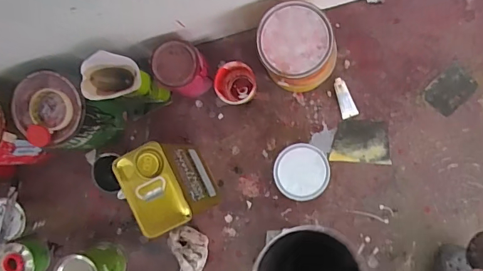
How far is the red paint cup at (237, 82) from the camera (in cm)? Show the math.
Edges: (234, 60), (234, 105)
True size: about 10.5 cm
Size in the image = 105 - 60 = 45 px
Focal length: about 410 px
Distance from the camera = focal length * true size / size in the image = 410 * 10.5 / 45 = 95.7 cm
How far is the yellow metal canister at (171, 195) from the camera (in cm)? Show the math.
Edges: (145, 142), (186, 223)
True size: about 19.9 cm
Size in the image = sqrt((186 - 145)^2 + (223 - 142)^2) = 91 px
Distance from the camera = focal length * true size / size in the image = 410 * 19.9 / 91 = 89.7 cm
